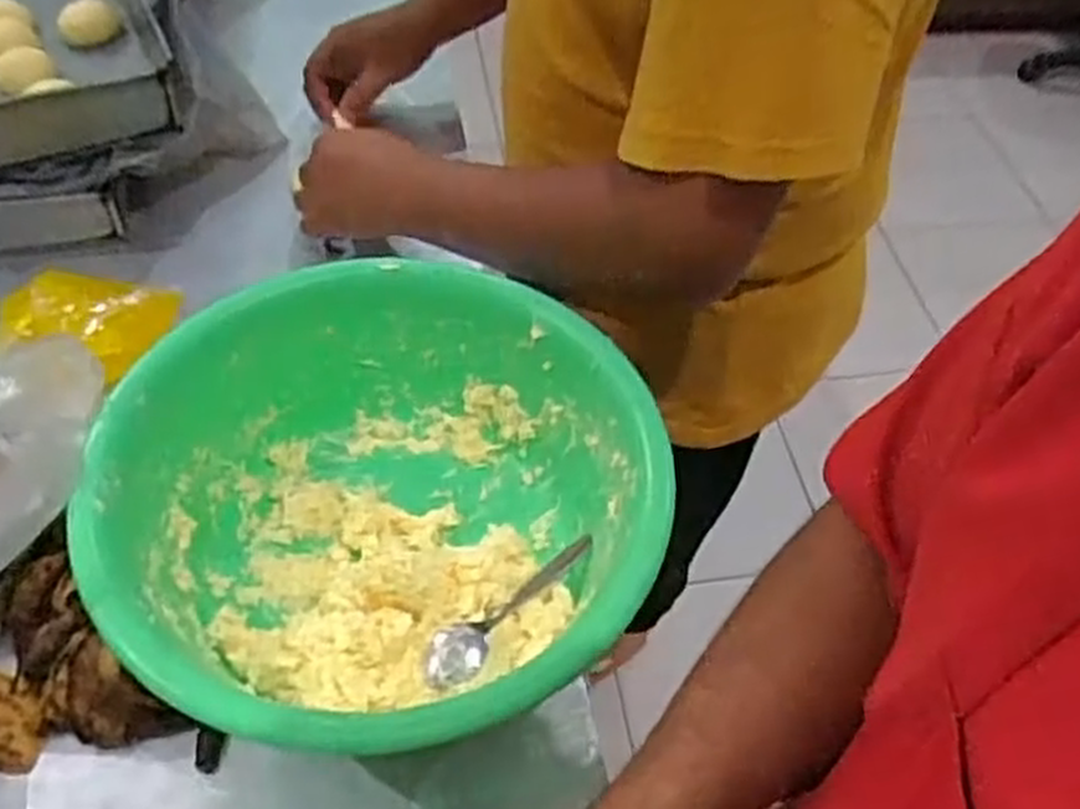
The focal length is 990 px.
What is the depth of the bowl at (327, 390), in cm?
58.5
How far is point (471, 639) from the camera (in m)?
0.564
